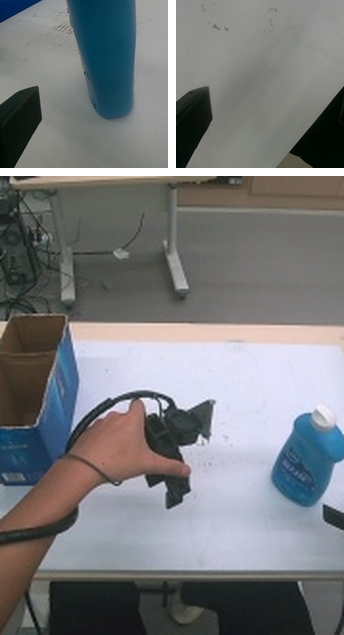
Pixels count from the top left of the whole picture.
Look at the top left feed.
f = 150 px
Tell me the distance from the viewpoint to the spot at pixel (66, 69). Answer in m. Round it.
0.26 m
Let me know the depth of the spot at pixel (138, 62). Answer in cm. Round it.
23 cm
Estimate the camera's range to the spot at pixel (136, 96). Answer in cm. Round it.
19 cm
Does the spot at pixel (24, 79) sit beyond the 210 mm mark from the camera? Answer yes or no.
Yes
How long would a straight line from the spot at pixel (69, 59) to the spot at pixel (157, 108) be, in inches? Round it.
7 in
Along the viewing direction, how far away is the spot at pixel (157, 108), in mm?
172 mm
